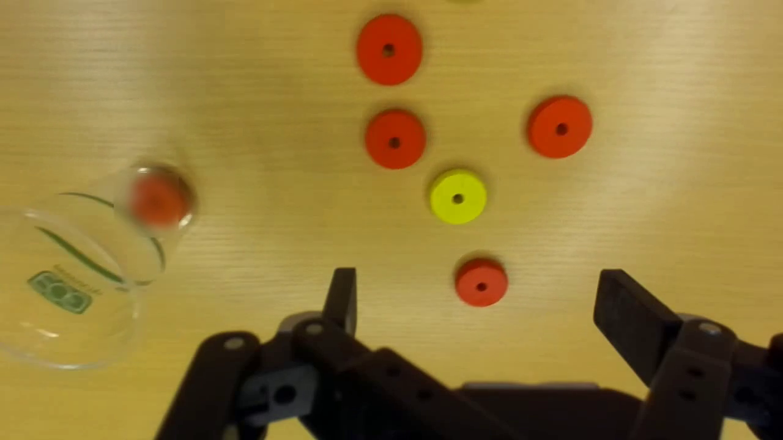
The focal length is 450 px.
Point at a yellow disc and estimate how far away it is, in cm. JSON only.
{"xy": [449, 208], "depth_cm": 29.4}
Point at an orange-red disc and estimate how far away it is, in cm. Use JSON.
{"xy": [160, 198], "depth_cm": 28.5}
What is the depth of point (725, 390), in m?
0.09
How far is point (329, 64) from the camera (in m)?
0.26
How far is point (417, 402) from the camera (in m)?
0.08
